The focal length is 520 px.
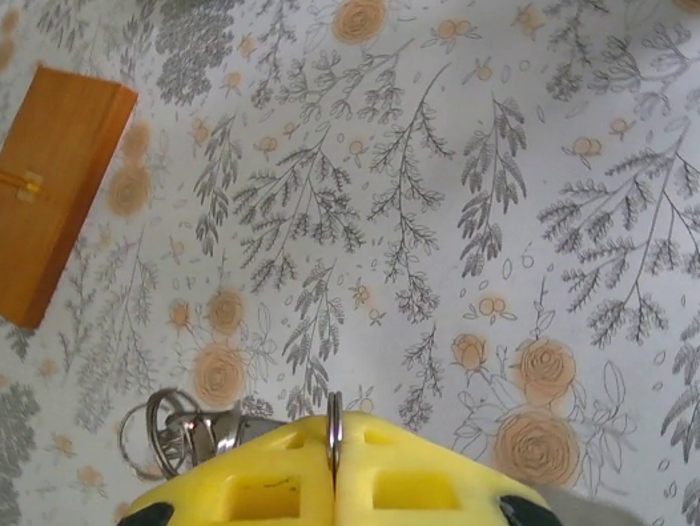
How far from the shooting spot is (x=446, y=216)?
11.92 inches

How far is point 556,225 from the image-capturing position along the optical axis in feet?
0.917

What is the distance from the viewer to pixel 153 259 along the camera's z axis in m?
0.379

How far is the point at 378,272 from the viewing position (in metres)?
0.311

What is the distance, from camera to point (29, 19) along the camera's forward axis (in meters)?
0.511

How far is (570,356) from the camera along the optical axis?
0.264 m

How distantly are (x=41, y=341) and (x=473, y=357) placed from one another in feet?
1.108

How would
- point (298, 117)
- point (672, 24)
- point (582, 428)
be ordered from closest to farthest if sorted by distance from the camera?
point (582, 428), point (672, 24), point (298, 117)

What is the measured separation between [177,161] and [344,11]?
165mm

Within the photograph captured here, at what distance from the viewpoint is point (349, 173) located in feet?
1.091

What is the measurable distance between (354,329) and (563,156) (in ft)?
0.497

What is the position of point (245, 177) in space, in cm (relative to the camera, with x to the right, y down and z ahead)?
(-7.4, -6.0, 36.3)

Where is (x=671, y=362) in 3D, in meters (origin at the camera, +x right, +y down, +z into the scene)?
(0.150, 0.046, 0.248)

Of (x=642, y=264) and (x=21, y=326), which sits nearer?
(x=642, y=264)

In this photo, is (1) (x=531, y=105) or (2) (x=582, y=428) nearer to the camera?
(2) (x=582, y=428)

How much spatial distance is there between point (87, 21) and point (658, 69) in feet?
1.554

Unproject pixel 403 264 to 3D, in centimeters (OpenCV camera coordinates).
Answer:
(3.1, 0.1, 30.6)

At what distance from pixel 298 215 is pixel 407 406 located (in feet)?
0.454

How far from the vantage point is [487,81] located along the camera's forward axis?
31.1cm

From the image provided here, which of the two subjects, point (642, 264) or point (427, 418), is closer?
point (642, 264)

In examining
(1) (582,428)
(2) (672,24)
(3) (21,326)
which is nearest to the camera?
(1) (582,428)

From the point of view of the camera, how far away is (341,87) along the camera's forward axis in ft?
1.145

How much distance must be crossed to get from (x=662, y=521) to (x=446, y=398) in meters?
0.106
